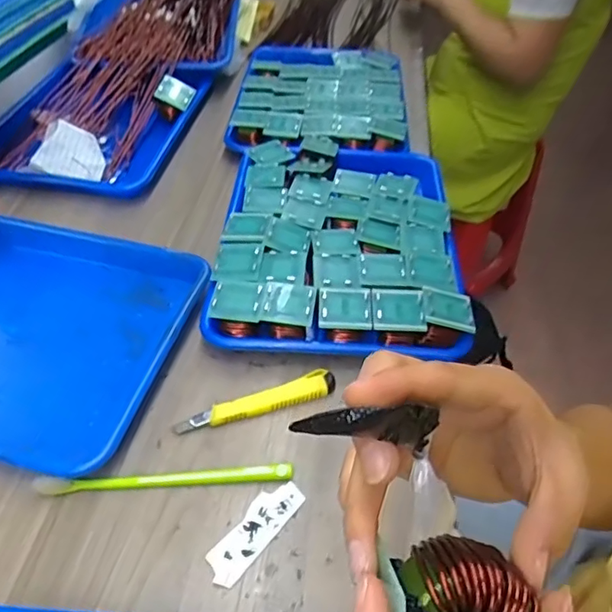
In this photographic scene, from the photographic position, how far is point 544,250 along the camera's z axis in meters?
1.688

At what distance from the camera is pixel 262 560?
14.59 inches

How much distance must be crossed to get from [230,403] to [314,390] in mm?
73

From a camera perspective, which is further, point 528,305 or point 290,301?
point 528,305

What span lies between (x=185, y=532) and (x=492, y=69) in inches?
41.25

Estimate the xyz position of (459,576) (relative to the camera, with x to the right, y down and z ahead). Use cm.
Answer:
(4.4, 7.8, 15.1)

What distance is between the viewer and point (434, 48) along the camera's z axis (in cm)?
135.4

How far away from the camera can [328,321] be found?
465mm

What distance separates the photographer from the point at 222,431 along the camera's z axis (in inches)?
17.38

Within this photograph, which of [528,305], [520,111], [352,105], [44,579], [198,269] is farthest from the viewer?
[528,305]

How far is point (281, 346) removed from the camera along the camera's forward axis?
469 millimetres

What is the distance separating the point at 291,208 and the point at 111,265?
20.3cm

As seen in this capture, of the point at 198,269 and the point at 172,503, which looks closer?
the point at 172,503

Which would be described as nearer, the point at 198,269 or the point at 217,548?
the point at 217,548

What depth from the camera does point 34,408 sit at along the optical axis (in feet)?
1.474

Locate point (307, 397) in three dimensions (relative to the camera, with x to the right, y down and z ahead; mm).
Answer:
(2, 79, 457)

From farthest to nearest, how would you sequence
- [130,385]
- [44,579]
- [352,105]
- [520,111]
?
1. [520,111]
2. [352,105]
3. [130,385]
4. [44,579]

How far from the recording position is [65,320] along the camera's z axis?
524 millimetres

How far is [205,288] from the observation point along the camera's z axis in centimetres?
51.8

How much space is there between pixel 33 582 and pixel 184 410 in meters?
0.158

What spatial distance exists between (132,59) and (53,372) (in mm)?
582

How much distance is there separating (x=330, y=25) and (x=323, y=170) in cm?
107.0

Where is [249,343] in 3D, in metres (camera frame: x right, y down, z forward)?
(-0.051, 0.034, 0.471)
